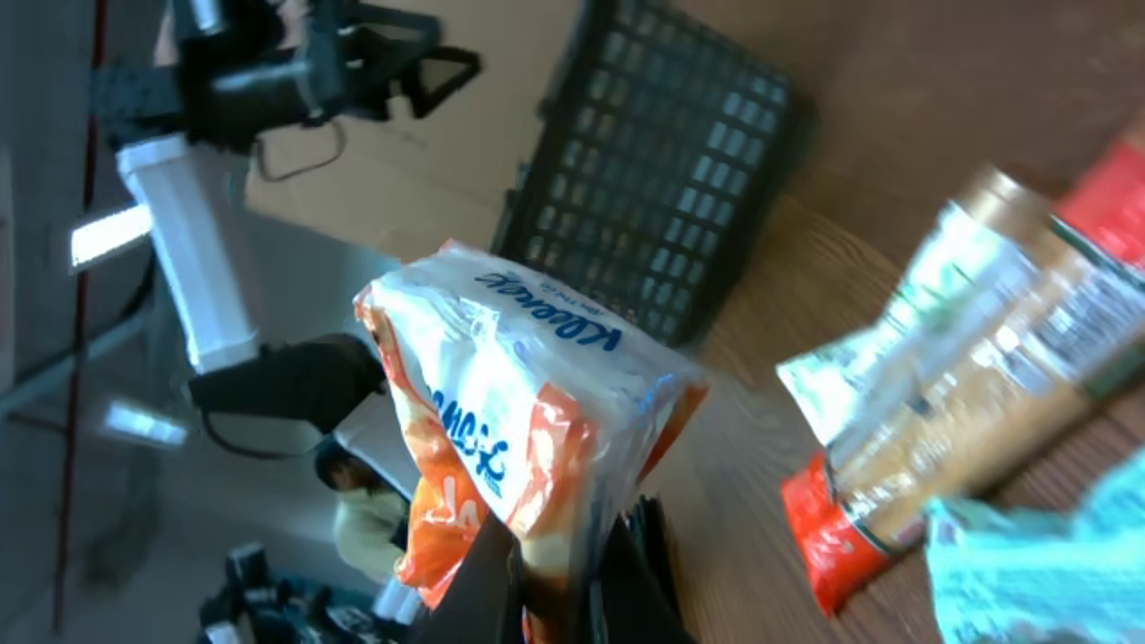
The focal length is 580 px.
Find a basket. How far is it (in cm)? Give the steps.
Location: (650, 179)
Opposite edges: (541, 116), (762, 218)
Apparent size = sqrt((762 - 541)^2 + (218 - 116)^2) = 243 px
Physical size ≈ 27.4 cm
Distance from the camera = focal length * physical size / apparent size = 580 * 27.4 / 243 = 65.4 cm
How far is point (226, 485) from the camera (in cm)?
385.8
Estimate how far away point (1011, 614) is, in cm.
23.3
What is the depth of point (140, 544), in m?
3.847
